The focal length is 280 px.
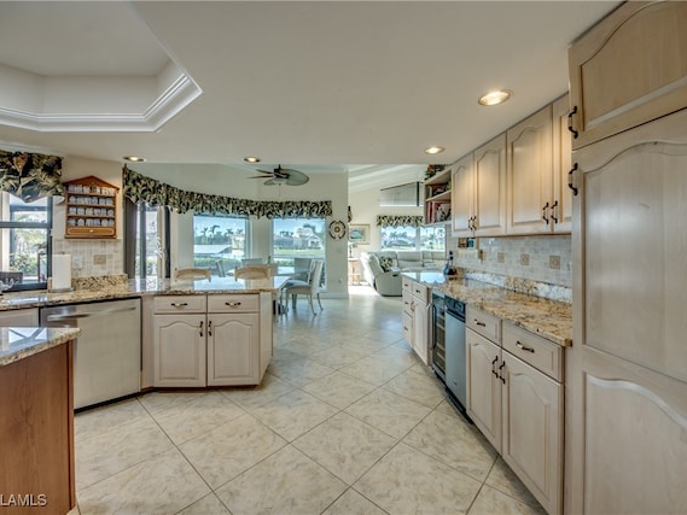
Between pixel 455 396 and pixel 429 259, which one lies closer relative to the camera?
pixel 455 396

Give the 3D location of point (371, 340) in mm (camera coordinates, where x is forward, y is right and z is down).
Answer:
(3769, 385, 1127)

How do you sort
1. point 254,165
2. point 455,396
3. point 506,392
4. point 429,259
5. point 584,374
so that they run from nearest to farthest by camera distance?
point 584,374 → point 506,392 → point 455,396 → point 254,165 → point 429,259

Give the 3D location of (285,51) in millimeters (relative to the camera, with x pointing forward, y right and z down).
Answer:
(1231, -251, -906)

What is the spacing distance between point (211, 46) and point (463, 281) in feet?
8.63

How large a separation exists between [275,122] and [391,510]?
2350 mm

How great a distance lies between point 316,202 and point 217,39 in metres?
5.33

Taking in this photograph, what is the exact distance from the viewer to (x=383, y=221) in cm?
883

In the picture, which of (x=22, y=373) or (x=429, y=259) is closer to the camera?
(x=22, y=373)

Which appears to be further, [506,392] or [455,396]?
[455,396]

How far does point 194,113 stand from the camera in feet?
6.00

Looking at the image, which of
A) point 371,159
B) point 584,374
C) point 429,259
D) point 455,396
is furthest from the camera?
point 429,259

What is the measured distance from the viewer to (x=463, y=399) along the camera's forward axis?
200cm

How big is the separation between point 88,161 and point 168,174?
172cm

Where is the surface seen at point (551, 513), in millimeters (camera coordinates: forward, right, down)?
(1187, 903, 1110)

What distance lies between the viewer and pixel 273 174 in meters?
4.22

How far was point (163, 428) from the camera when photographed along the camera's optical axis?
6.51ft

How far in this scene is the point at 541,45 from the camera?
1.15 meters

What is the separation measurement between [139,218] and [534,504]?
4.56m

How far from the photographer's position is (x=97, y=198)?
2.73 meters

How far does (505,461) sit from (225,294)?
7.42ft

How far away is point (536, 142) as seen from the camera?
1.68 meters

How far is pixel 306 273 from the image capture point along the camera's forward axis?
5619 mm
